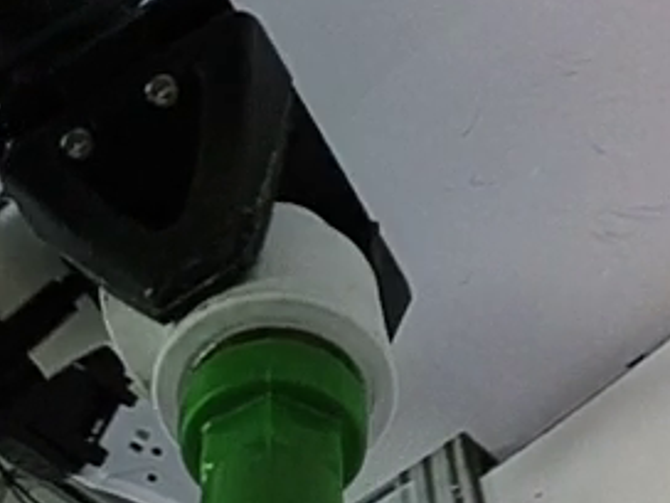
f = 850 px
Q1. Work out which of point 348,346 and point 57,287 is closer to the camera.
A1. point 348,346

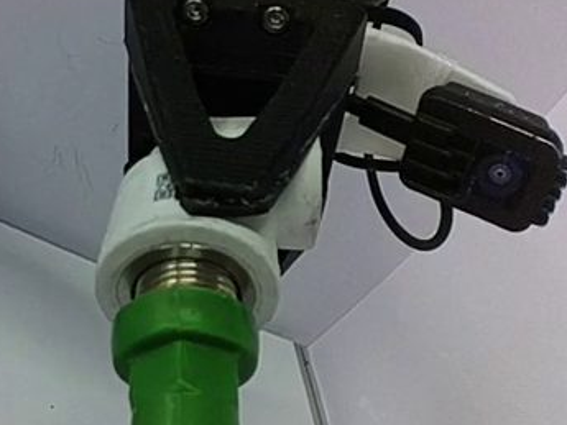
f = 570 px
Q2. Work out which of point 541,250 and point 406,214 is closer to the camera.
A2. point 541,250

